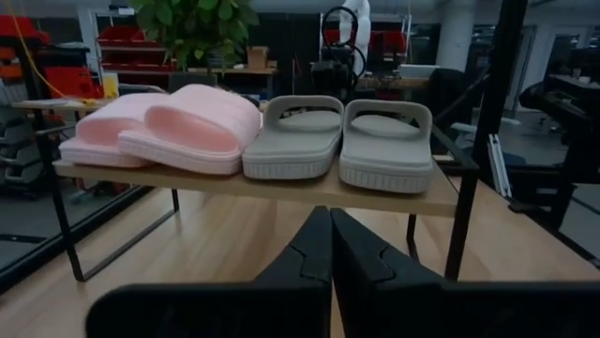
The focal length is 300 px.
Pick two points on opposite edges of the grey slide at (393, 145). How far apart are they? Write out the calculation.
True size ≈ 8.4 cm
Opposite edges: (343, 143), (429, 148)
Size in pixels = √((429 - 343)² + (148 - 143)²) = 86 px
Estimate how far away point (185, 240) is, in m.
0.452
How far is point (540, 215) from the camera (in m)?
0.547
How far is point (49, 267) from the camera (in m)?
0.386
